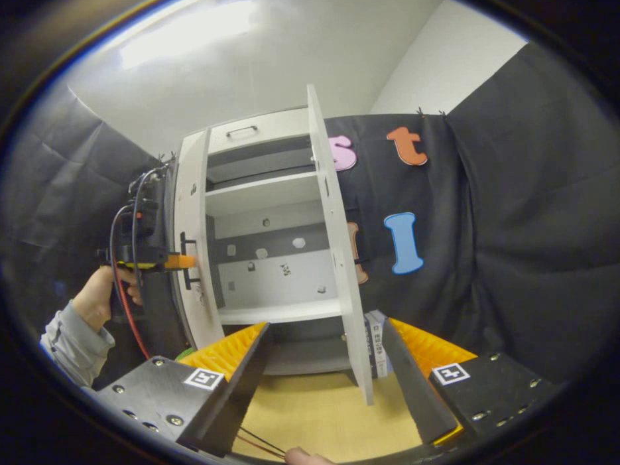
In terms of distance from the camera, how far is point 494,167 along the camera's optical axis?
586mm

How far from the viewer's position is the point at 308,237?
34.58 inches

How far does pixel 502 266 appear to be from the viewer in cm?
58.7

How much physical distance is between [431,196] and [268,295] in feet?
2.880

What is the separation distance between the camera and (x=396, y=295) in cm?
84.8

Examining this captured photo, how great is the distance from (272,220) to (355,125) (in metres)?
0.704

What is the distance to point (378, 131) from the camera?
0.927 meters

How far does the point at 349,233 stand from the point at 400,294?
0.385 m

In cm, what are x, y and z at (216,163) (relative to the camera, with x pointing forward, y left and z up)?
(70.5, 35.3, 29.1)

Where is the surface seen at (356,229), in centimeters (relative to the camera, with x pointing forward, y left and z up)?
(89.6, -19.9, 1.6)

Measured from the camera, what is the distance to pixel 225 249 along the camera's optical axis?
2.945 feet

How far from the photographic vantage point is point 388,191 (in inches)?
34.54

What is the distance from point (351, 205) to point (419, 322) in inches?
27.63

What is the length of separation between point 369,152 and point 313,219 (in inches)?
17.87

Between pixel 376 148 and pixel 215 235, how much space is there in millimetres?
880

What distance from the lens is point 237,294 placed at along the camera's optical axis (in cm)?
86.8

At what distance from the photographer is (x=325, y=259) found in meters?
0.866

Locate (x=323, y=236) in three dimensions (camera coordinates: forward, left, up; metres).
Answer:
(0.876, -0.057, -0.019)
